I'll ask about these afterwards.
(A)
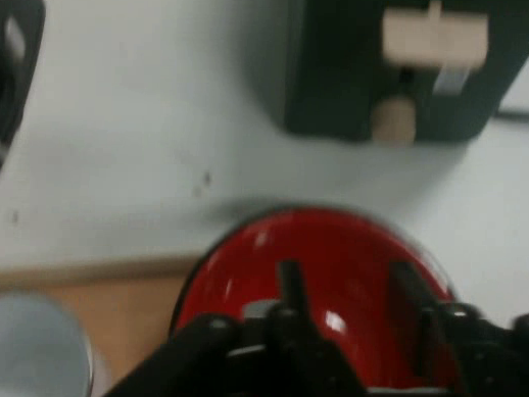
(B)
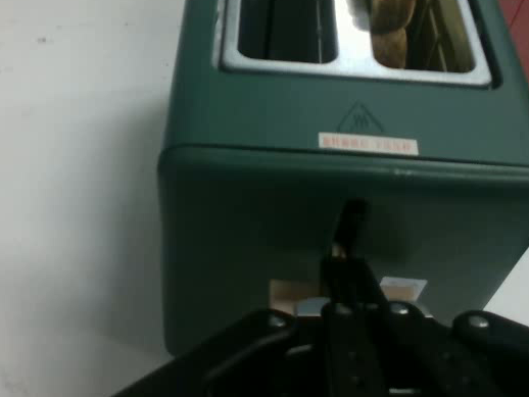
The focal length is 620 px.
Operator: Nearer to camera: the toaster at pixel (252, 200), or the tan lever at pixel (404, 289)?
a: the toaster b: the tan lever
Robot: a
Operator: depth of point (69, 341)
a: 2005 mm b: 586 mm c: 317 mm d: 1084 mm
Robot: c
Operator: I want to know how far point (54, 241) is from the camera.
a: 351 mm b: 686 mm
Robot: a
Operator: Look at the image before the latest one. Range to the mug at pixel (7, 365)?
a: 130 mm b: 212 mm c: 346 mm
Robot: c
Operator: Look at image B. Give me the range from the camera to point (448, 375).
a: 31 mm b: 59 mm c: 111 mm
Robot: c
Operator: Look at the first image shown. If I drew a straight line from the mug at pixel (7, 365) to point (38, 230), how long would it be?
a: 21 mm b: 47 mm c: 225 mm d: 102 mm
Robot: d
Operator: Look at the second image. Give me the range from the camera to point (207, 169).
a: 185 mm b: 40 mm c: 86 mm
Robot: a
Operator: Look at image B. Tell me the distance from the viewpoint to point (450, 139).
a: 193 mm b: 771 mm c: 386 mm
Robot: a
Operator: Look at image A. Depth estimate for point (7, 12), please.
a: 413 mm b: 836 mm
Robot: a
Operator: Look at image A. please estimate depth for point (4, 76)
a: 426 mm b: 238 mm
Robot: a
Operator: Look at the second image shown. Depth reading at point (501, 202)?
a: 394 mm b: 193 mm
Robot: b
